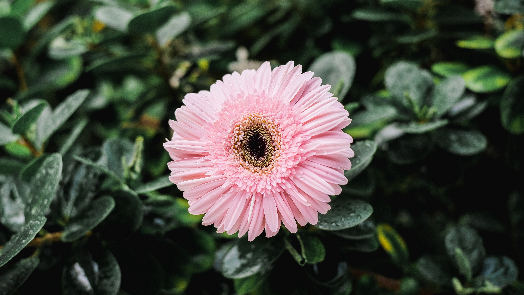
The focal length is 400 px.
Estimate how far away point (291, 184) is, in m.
0.177
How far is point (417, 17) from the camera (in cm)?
28.6
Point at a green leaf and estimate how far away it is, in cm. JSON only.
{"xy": [43, 186], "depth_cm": 20.4}
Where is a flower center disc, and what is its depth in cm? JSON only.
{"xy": [257, 147], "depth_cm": 19.8}
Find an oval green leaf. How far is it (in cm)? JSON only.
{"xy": [250, 256], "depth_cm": 20.7}
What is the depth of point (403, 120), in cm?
24.5
